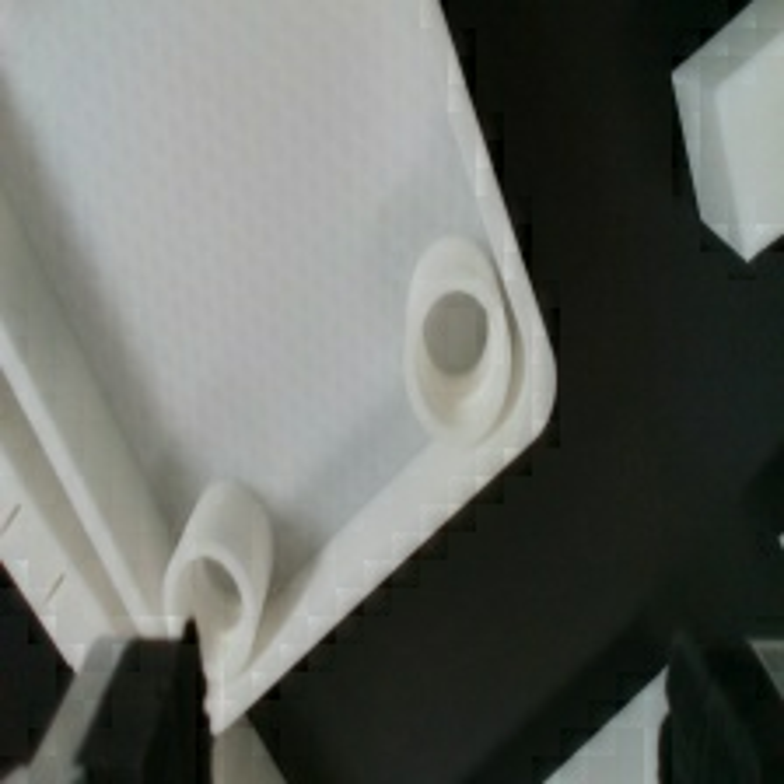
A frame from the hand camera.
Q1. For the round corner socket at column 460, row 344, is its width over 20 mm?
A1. Yes

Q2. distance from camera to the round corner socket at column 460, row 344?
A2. 0.193 m or so.

